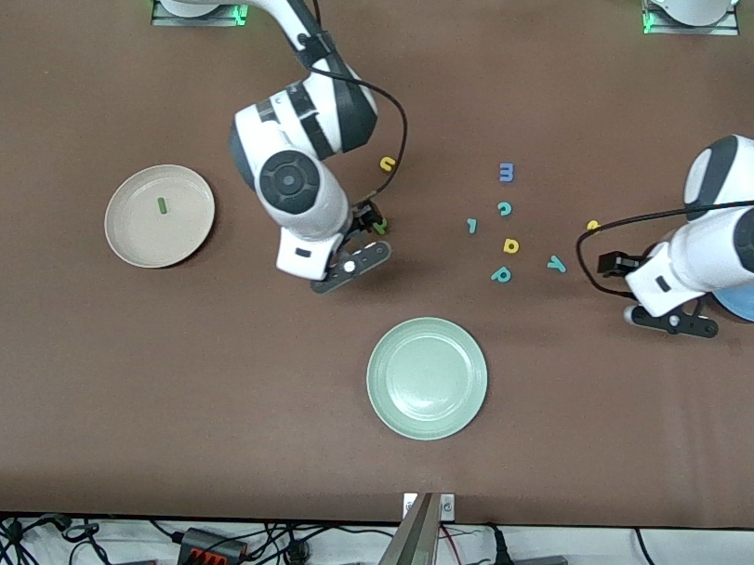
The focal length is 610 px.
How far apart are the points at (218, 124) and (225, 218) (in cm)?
20.1
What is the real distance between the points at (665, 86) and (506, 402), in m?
0.696
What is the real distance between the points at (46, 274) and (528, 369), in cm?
87.7
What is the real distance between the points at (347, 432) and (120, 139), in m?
0.716
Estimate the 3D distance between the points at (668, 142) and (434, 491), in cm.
76.6
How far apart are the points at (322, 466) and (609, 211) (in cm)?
67.5
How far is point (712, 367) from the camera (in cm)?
103.3
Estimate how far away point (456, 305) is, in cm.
107.3
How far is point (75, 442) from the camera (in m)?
0.996
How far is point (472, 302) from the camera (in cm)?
107.5
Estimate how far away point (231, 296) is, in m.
1.079
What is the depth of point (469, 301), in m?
1.075
